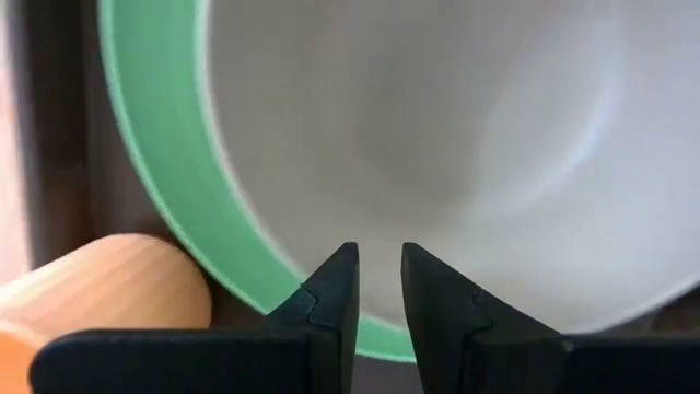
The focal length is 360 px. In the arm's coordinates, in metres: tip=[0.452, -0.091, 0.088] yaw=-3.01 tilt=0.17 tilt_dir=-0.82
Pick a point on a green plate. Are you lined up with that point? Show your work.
Green plate: at (151, 29)
Going straight down, the gripper lands at: (387, 208)
Offset right in the picture: about -0.098 m
Offset up in the picture: about 0.082 m
Picture right, in the arm's axes = (cos(yaw), sin(yaw)) = (cos(-3.01), sin(-3.01)) = (-0.991, -0.131)
Picture up, in the arm's axes = (-sin(yaw), cos(yaw)) = (0.131, -0.991)
Move = offset right * picture right + offset up * picture up = -0.098 * (-0.991, -0.131) + 0.082 * (0.131, -0.991) = (0.108, -0.068) m
New position = tip + move = (0.452, -0.091) + (0.108, -0.068) = (0.560, -0.159) m
Distance to move = sqrt(0.108^2 + (-0.068)^2) = 0.128 m
Lined up (within 0.02 m)? 0.128 >= 0.02, so no
